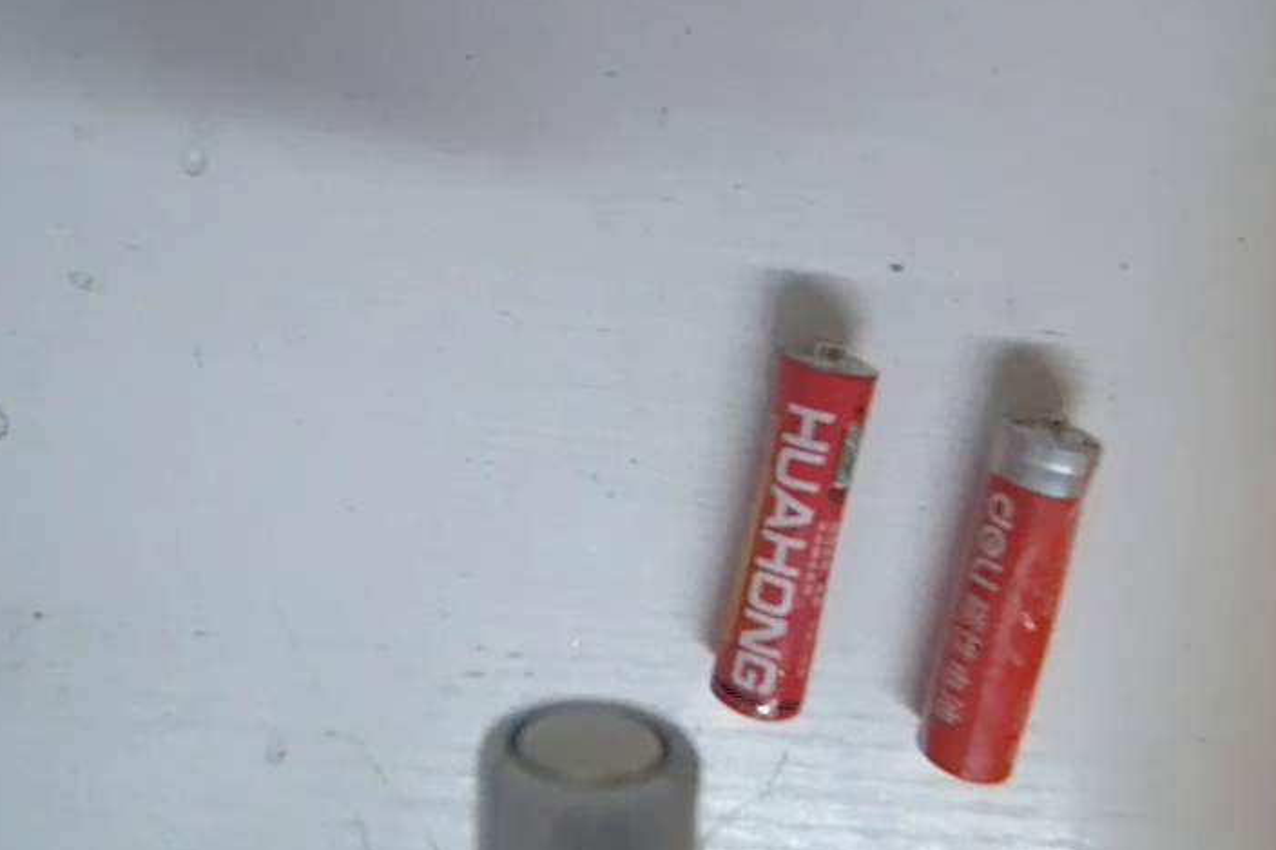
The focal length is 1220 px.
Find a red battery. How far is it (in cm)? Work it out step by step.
Pixel: (807, 461)
Opposite edges: (755, 718), (832, 346)
Size in the image = √((832 − 755)² + (718 − 346)²) = 380 px
True size ≈ 4.9 cm
Depth = focal length × true size / size in the image = 1220 × 4.9 / 380 = 15.7 cm
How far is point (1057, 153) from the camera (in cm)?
16.1
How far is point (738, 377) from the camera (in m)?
0.168
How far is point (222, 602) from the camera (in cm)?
17.5
